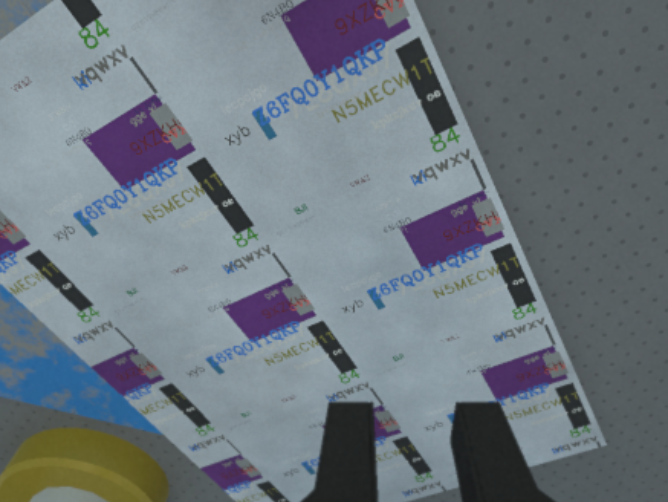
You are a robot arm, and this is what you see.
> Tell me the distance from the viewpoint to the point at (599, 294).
around 8.8 inches
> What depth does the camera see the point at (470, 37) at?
around 6.8 inches
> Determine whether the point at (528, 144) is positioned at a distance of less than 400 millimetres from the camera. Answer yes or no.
yes
